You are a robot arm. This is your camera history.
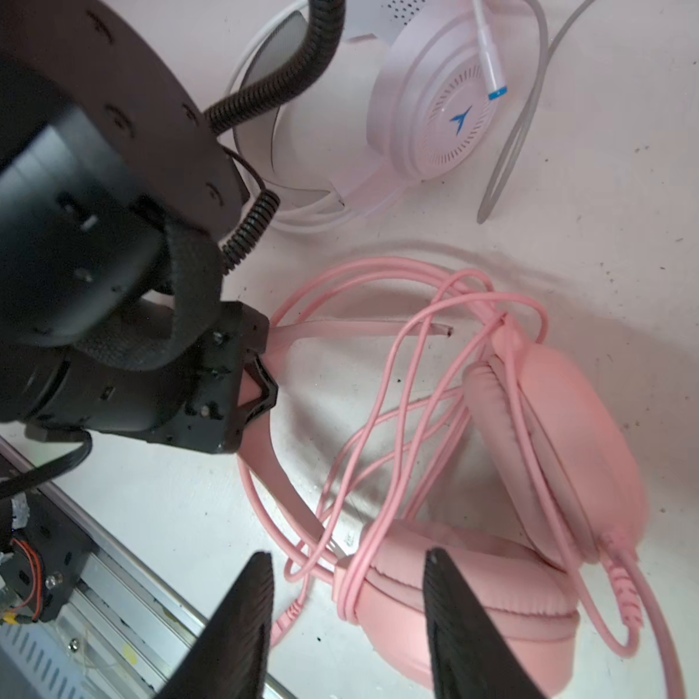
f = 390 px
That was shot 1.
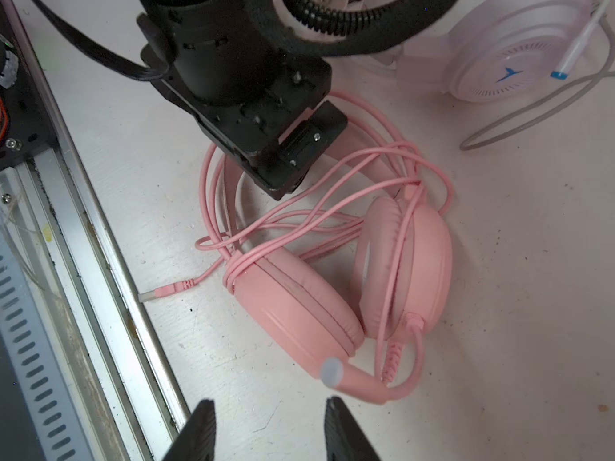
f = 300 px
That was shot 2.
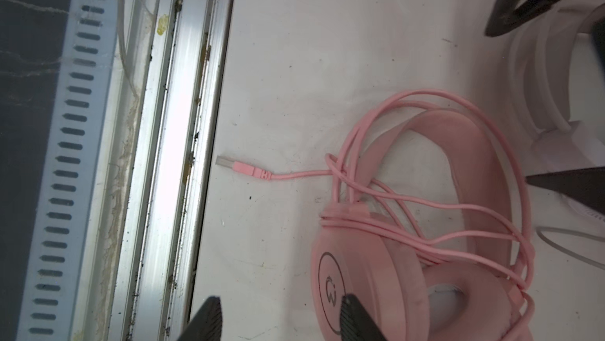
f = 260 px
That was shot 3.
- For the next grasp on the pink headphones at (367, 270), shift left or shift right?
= right
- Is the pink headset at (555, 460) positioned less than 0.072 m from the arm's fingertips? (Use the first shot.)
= No.
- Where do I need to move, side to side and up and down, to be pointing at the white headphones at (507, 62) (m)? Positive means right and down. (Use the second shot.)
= 0.187, -0.100
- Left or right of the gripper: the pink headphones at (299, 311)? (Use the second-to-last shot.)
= right
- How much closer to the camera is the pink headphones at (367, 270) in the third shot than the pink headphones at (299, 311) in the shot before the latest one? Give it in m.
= 0.027
